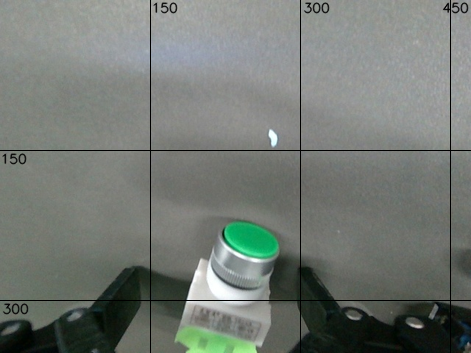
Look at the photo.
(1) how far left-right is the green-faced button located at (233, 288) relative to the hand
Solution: Right: 0.9 cm
